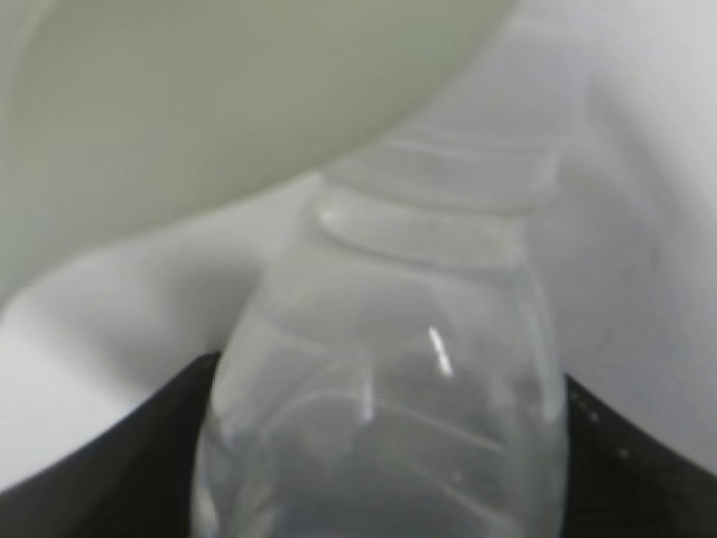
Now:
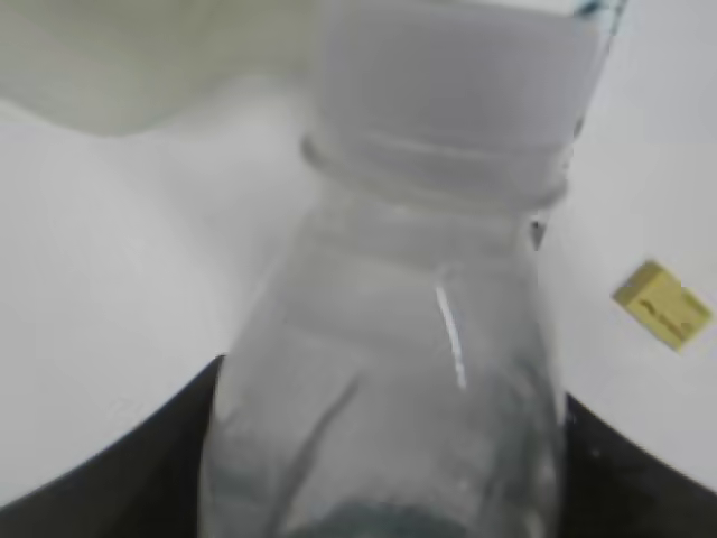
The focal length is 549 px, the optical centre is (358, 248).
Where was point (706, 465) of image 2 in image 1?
out of view
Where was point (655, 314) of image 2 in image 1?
out of view
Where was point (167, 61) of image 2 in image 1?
[122, 83]
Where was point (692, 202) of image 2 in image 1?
out of view
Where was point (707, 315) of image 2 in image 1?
out of view
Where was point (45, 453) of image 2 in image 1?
out of view
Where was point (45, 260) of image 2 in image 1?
[77, 434]
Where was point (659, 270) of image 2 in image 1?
out of view
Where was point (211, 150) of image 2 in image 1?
[254, 214]
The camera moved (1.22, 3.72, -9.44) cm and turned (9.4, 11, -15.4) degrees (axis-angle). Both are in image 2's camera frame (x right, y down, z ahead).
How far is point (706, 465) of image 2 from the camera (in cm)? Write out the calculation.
Match in image 1: out of view, so can't triangulate
Depth by eye ≈ 25.5 cm
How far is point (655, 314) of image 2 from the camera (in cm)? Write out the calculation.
Match in image 1: out of view, so can't triangulate
Depth by eye ≈ 21.9 cm
